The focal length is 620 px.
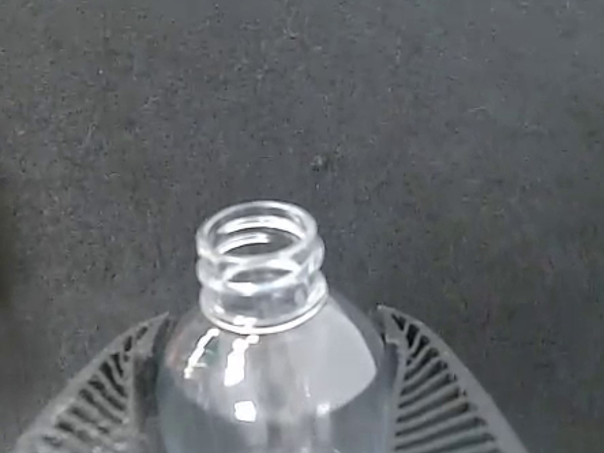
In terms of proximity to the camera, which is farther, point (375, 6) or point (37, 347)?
point (375, 6)

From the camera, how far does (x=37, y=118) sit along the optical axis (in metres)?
0.268

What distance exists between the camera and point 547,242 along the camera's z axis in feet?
0.798

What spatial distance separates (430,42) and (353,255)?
108 millimetres

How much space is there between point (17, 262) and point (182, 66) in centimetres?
11.0

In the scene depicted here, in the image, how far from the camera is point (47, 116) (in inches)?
10.55

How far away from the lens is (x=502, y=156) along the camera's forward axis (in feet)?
0.848

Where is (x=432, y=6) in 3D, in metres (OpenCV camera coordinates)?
(0.060, -0.101, 0.291)

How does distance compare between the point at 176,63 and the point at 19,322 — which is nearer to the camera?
the point at 19,322

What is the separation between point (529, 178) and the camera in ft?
0.835

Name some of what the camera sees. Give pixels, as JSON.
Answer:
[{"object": "uncapped bottle", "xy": [265, 259]}]

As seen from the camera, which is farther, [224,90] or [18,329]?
[224,90]

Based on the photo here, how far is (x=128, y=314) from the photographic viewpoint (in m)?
0.231

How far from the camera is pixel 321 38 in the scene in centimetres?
28.4

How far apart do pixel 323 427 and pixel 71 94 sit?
21.0 cm

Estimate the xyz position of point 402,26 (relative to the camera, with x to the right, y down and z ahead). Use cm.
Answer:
(4.6, -9.0, 28.6)

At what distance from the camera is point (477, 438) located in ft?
0.322

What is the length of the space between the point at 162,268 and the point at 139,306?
17 mm
